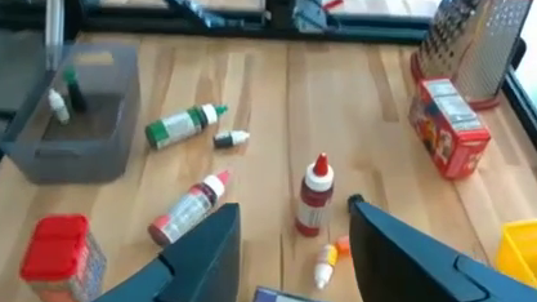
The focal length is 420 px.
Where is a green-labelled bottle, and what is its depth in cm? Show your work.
Pixel: (184, 124)
Edges: (147, 139), (227, 107)
Apparent span = √((227 - 147)² + (139 - 107)²) = 86 px
Real span ≈ 12.2 cm
Distance from the camera = focal length · real span / apparent span = 420 · 12.2 / 86 = 59.6 cm
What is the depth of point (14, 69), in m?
2.12
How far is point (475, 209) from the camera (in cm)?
51.1
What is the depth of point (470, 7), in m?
0.56
